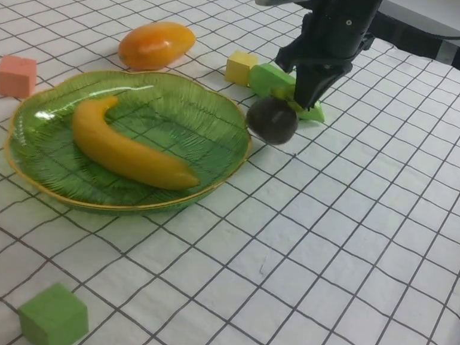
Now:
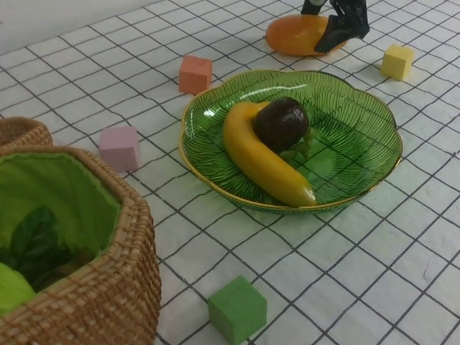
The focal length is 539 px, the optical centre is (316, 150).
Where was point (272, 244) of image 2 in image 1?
[99, 250]
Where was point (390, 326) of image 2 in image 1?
[223, 322]
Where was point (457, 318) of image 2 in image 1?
[290, 309]
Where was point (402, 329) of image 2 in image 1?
[235, 324]
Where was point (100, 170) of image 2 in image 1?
out of view
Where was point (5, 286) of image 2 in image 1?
out of view
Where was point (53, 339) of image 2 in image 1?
out of view
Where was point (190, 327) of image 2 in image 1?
out of view
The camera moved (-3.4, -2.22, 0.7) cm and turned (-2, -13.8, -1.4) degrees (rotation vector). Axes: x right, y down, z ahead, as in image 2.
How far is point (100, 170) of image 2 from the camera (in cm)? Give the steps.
In image 1: out of view, so can't triangulate
Depth by eye ≈ 41.3 cm
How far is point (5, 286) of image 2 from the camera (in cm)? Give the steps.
In image 1: out of view, so can't triangulate
Depth by eye ≈ 37.0 cm
